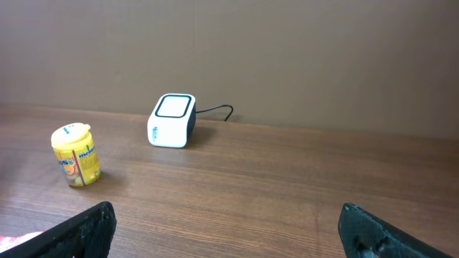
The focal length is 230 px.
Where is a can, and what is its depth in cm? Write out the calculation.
Pixel: (72, 142)
Edge pixels: (68, 125), (83, 185)
Size in the image = sqrt((83 - 68)**2 + (185 - 125)**2) = 62 px
Real size ~ 10.4 cm
Distance from the camera = focal length * real size / size in the image = 230 * 10.4 / 62 = 38.6 cm
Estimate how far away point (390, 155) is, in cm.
49.8
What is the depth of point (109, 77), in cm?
68.3
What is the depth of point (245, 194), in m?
0.385
